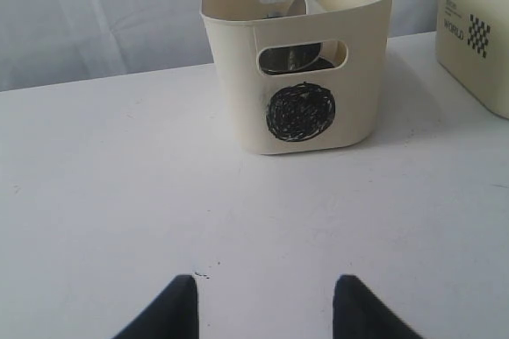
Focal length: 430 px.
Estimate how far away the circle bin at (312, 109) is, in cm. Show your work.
Real size ≈ 14.3 cm
Edges: (218, 77), (381, 77)
Apparent size = 381 - 218 = 163 px
Distance from the camera = focal length · real size / apparent size = 430 · 14.3 / 163 = 37.7 cm
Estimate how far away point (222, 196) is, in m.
0.397
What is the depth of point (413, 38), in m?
0.678
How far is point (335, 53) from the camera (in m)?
0.388
